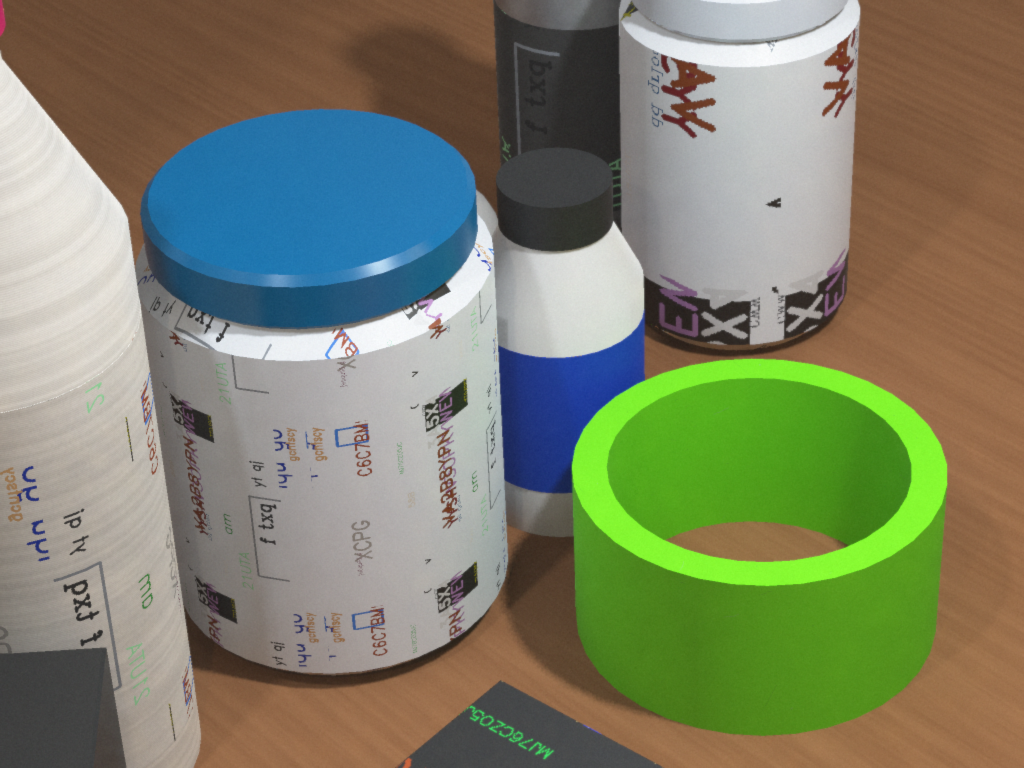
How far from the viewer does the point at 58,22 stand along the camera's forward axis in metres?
0.96

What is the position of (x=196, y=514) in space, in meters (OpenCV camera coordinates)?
(-0.078, 0.032, 0.641)

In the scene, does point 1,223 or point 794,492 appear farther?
point 794,492

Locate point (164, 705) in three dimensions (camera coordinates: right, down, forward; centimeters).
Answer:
(-8.2, 7.6, 61.3)

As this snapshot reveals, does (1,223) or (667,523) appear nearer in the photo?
(1,223)

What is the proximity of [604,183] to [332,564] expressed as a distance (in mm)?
120

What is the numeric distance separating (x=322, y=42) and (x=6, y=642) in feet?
1.34

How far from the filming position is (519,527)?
70.6 centimetres

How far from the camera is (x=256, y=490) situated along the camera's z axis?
2.041 feet

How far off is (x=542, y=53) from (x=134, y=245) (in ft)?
0.50

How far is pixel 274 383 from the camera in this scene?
0.60 metres

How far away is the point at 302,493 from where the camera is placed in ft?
2.03

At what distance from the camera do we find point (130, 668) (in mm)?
596

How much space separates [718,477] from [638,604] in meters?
0.08

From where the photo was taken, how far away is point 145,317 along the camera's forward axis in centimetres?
62.1

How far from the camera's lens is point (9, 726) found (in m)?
0.56

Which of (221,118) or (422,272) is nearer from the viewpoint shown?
(422,272)
